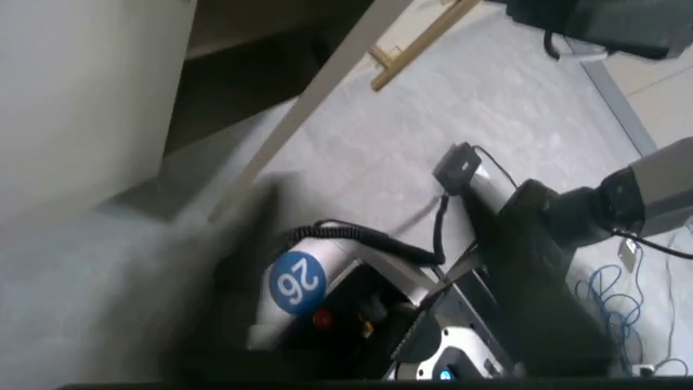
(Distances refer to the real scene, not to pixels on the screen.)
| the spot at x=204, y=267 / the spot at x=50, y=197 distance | 0.33 m |
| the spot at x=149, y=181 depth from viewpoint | 0.70 m |
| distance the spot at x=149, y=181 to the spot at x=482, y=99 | 1.32 m |
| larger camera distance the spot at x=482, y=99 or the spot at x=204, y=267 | the spot at x=482, y=99 |
